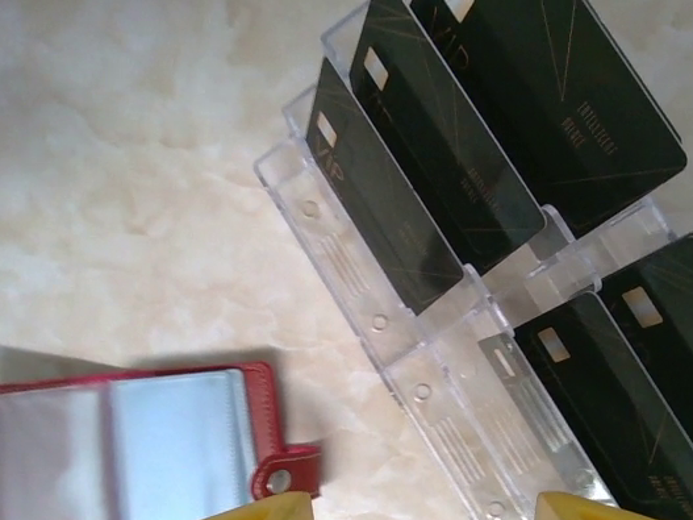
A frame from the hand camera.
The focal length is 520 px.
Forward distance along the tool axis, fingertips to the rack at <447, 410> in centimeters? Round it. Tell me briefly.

Roughly 12 centimetres ahead of the tips.

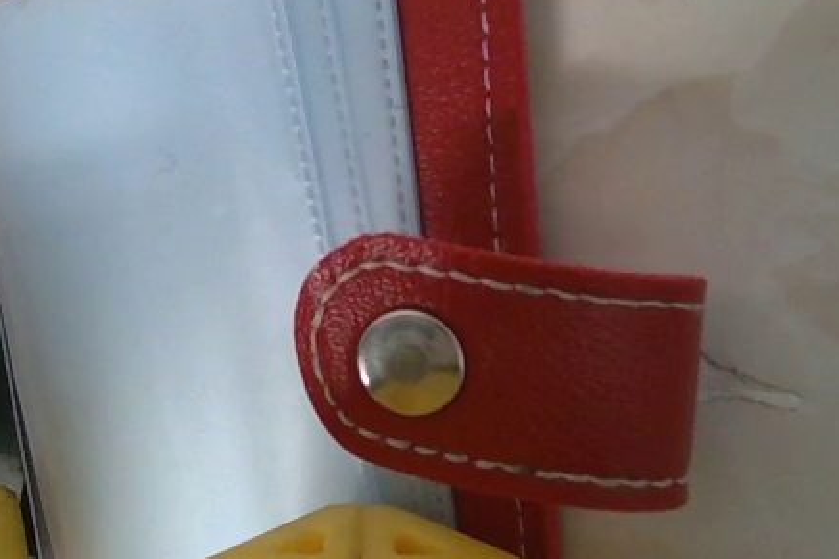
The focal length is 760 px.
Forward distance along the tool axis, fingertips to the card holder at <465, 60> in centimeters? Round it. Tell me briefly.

Roughly 1 centimetre ahead of the tips.

